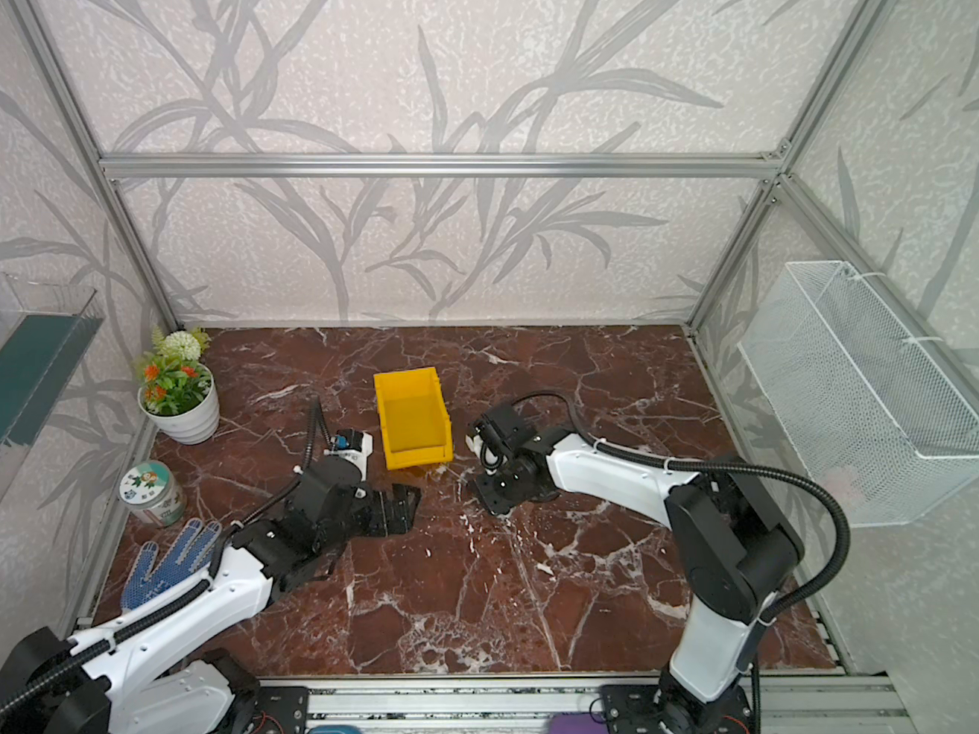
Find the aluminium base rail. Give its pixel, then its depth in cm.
(365, 727), 75.2 cm
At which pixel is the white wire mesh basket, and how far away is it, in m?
(904, 451), 0.616 m
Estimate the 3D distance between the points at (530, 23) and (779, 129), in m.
0.483
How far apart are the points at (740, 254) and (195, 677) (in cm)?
117.0
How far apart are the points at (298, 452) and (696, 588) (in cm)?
70.3
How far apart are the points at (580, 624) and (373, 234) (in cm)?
78.8
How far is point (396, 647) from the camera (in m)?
0.814
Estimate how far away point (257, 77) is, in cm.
87.0
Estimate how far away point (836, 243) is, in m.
0.840
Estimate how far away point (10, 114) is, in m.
0.782
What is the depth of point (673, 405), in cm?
110.5
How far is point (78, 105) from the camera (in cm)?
87.7
